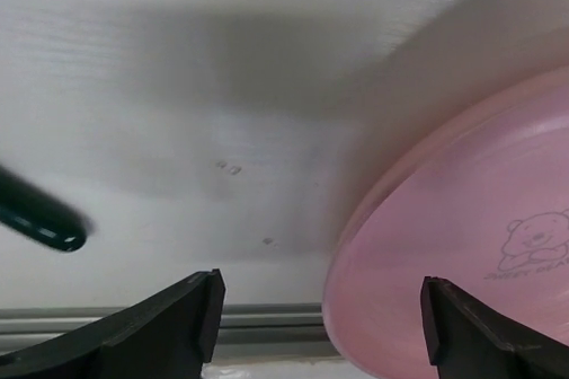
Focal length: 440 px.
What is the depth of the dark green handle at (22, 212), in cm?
15.0
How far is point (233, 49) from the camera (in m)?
0.127
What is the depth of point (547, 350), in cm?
8.5
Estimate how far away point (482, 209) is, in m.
0.186
